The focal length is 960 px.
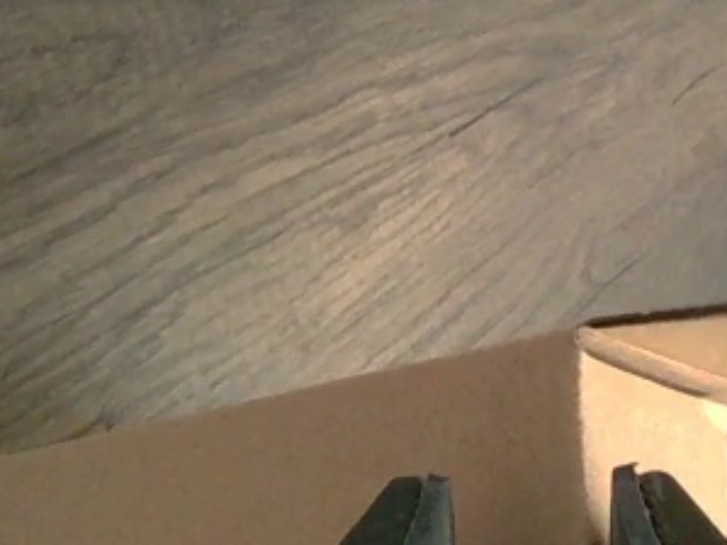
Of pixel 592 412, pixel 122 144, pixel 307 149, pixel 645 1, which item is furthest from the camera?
pixel 645 1

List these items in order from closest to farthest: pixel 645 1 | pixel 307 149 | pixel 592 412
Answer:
pixel 592 412 < pixel 307 149 < pixel 645 1

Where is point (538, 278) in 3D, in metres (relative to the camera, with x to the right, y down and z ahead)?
(0.077, 0.003, 0.417)

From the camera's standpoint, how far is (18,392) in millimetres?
267

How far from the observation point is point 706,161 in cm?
53.5

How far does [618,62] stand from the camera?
480 mm

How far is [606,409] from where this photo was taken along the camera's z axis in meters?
0.11

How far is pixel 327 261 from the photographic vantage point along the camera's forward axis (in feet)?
1.11

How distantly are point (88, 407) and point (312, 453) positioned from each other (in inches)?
6.24

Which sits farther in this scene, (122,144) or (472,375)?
(122,144)

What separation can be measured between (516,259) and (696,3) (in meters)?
0.25

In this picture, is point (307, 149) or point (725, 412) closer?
point (725, 412)

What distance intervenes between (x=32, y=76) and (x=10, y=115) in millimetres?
13

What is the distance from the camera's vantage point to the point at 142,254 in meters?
0.29

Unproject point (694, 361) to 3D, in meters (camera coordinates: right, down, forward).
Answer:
(0.040, 0.011, 0.113)

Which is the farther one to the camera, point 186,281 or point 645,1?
point 645,1

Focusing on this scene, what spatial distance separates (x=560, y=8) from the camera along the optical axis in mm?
450

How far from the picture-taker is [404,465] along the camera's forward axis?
0.12 m

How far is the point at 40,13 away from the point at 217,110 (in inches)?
2.36

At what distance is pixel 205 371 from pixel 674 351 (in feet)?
0.69

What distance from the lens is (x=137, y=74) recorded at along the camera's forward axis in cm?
29.6

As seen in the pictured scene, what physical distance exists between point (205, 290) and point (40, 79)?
3.05 inches

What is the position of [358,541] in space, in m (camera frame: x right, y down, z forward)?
(0.000, 0.021, 0.080)
